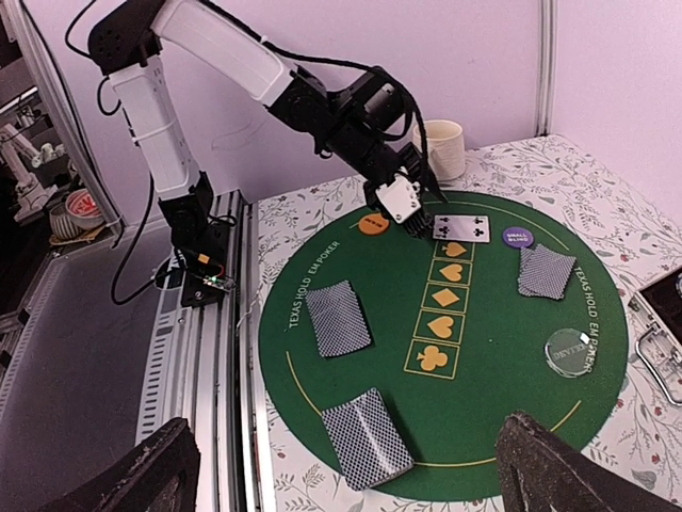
Looking at the spot at pixel column 474, row 149 and the spot at pixel column 287, row 443, the one further back is the spot at pixel column 474, row 149.
Of the spot at pixel column 627, row 300 and the spot at pixel column 81, row 158, the shallower in depth is the spot at pixel column 627, row 300.
As far as I can tell, the spot at pixel column 586, row 116 is 607 mm from the camera.
The 3D distance between the spot at pixel column 596, row 143 and the spot at pixel column 287, row 443 comes to 773 mm.
